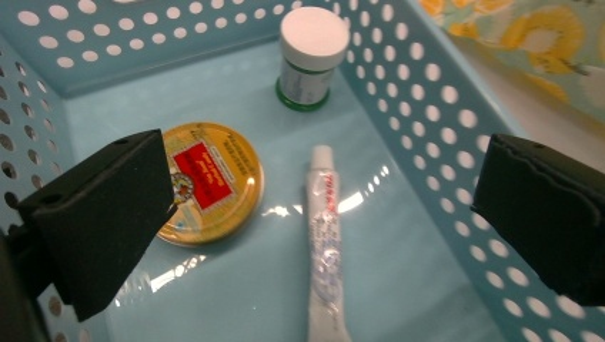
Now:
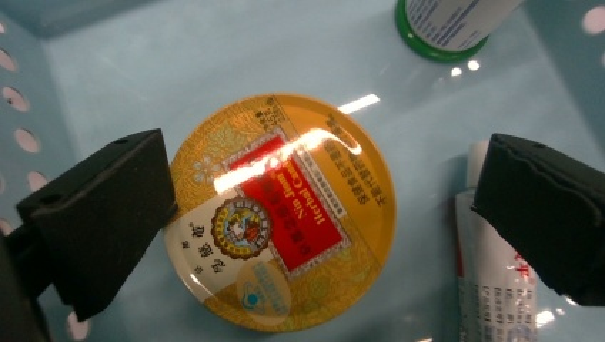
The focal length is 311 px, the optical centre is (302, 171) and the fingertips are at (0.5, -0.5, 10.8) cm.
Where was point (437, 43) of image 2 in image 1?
[295, 100]
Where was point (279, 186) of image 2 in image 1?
[200, 167]
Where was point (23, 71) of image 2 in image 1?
[53, 113]
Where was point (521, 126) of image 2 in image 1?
[349, 144]
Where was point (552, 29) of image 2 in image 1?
[360, 93]
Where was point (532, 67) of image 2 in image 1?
[355, 113]
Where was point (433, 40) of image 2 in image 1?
[292, 98]
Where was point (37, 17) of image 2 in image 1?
[63, 87]
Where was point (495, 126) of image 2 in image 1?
[334, 144]
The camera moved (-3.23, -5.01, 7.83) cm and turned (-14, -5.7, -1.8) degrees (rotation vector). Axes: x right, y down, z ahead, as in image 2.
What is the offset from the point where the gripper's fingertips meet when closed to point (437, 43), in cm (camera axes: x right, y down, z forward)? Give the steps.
Same point in image 1: (295, 100)
Lens distortion: small
Corrected for the turn = (295, 100) rotated by (14, 5.7, 1.8) degrees = (331, 13)
Disparity in x = 331 - 437 = -106 px
Pixels from centre = 331 - 302 = 29 px
Depth = (focal length * move right - pixels from centre * move ahead) / disparity = (311 * (-3.23) - 29 * 7.83) / (-106) = (-1004.53 - 227.07) / (-106) = -1231.6 / (-106) = 11.6 cm
Right of the camera = (x - centre x) * depth / focal length = (437 - 302) * 11.6 / 311 = 5.0 cm
Down from the camera = (y - centre y) * depth / focal length = (43 - 171) * 11.6 / 311 = -4.8 cm
From the fingertips = (right, down, depth) - fingertips = (5.0, -4.8, 11.6) - (0.5, -0.5, 10.8) = (4.5, -4.3, 0.8) cm
Between the fingers? no
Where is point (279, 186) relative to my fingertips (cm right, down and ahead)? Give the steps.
Same point in image 1: (200, 167)
Lens distortion: small
Corrected for the turn = (200, 167) rotated by (14, 5.7, 1.8) degrees = (232, 88)
Disparity in y = 88 - 186 = -98 px
Pixels from centre = 88 - 171 = -83 px
Depth = (focal length * move down - pixels from centre * move ahead) / disparity = (311 * (-5.01) - (-83) * 7.83) / (-98) = (-1558.11 - (-649.89)) / (-98) = -908.22 / (-98) = 9.3 cm
Right of the camera = (x - centre x) * depth / focal length = (279 - 302) * 9.3 / 311 = -0.7 cm
Down from the camera = (y - centre y) * depth / focal length = (186 - 171) * 9.3 / 311 = 0.4 cm
From the fingertips = (right, down, depth) - fingertips = (-0.7, 0.4, 9.3) - (0.5, -0.5, 10.8) = (-1.2, 0.9, -1.5) cm
Between the fingers? yes
